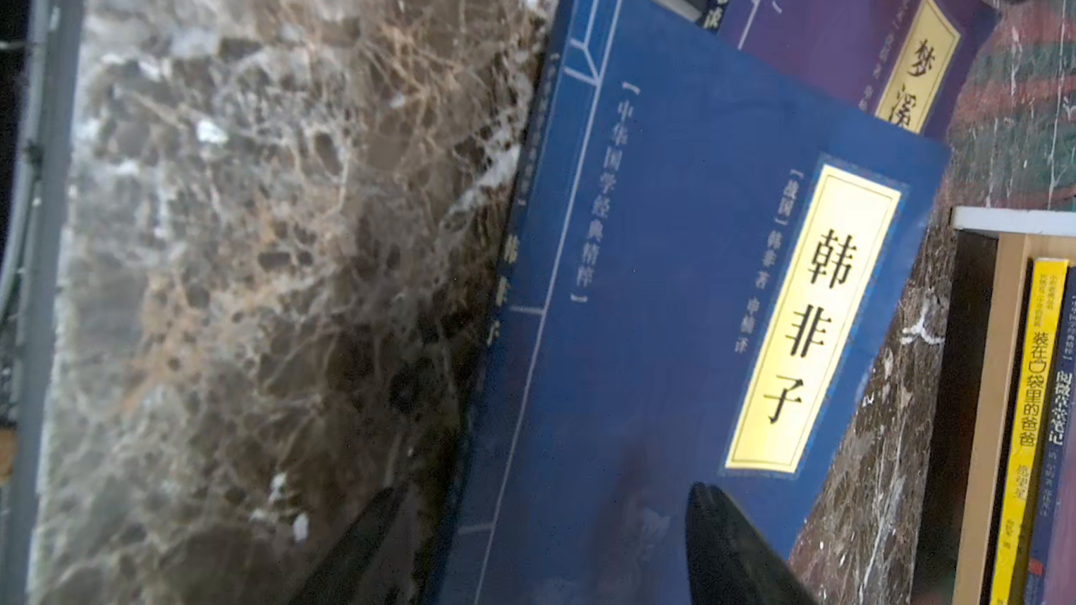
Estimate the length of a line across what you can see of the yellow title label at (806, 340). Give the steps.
True size ≈ 9.4 cm
Opposite edges: (763, 469), (862, 177)
Apparent size = √((862 - 763)² + (469 - 177)²) = 308 px
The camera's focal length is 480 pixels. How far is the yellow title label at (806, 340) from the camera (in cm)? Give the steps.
Depth = focal length · true size / apparent size = 480 · 9.4 / 308 = 14.6 cm
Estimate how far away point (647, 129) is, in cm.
11.4
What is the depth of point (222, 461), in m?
0.094
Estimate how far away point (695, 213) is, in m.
0.125
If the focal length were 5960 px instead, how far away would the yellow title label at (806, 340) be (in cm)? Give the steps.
Depth = focal length · true size / apparent size = 5960 · 9.4 / 308 = 181.9 cm
